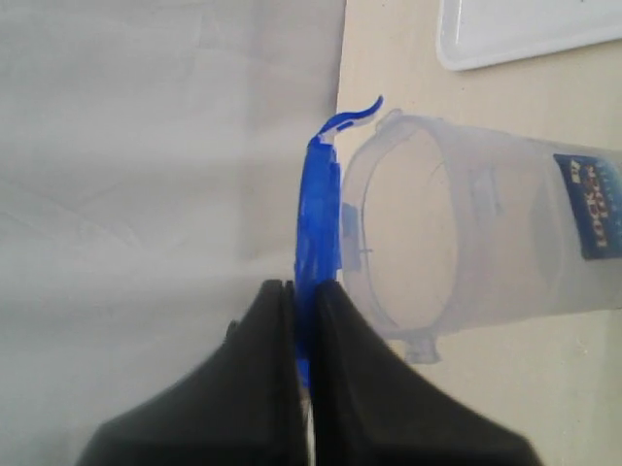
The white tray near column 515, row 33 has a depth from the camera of 33 cm.
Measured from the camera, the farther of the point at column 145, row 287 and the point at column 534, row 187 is the point at column 145, row 287.
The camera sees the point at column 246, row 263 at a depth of 59 cm.
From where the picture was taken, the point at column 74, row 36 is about 50 cm away.
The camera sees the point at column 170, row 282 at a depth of 57 cm.
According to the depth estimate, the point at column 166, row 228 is 55 cm from the camera.
